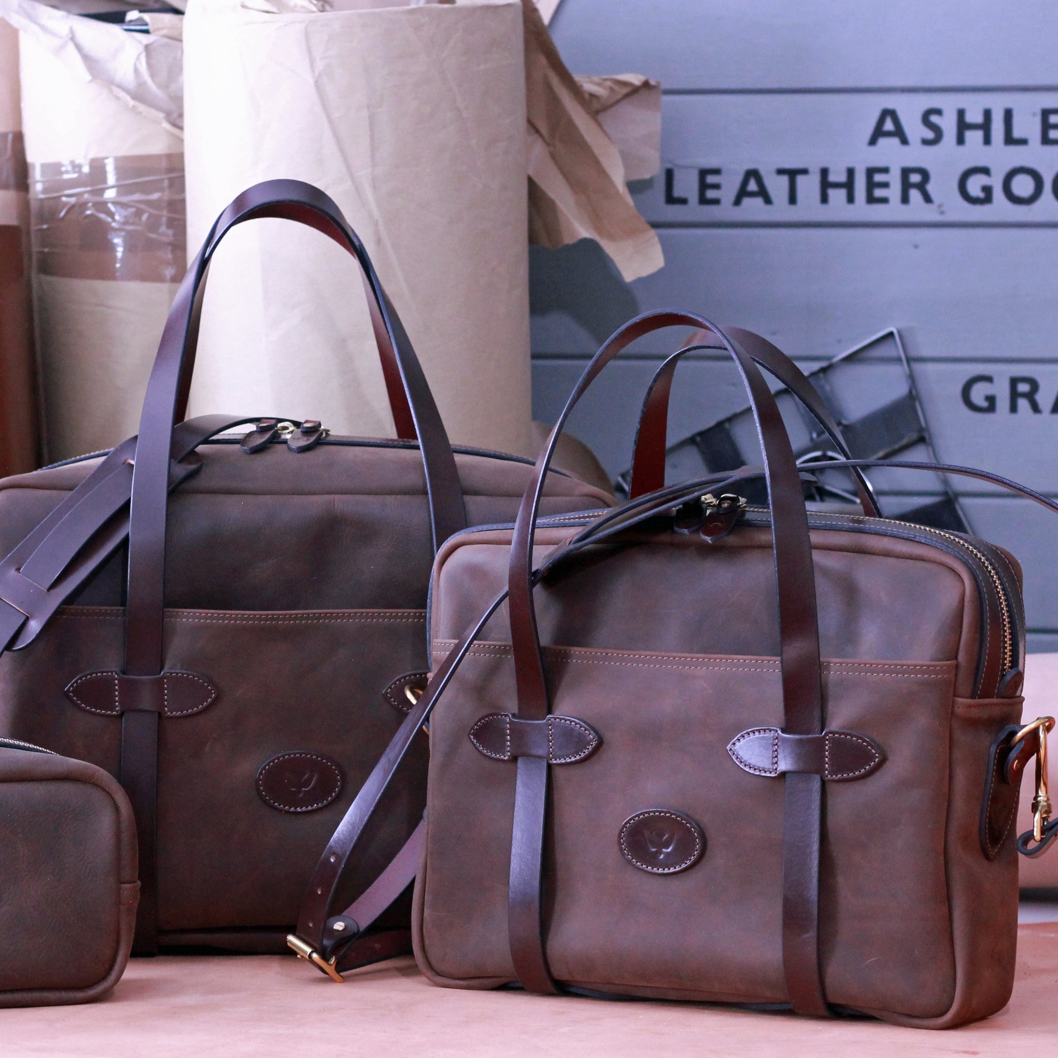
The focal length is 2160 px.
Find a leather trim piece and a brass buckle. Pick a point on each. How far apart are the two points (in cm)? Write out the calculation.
Leather trim piece: at (806, 753), depth ≈ 120.3 cm
Brass buckle: at (1039, 777), depth ≈ 121.9 cm
Gap in the image plane ≈ 13.5 cm
Depth gap = 121.9 − 120.3 = 1.6 cm
Distance = √(gap in the image plane² + depth gap²) = √(13.5² + 1.6²) = 13.6 cm
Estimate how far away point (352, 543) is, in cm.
138.8
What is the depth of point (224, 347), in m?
1.623
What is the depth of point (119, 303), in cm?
168.9
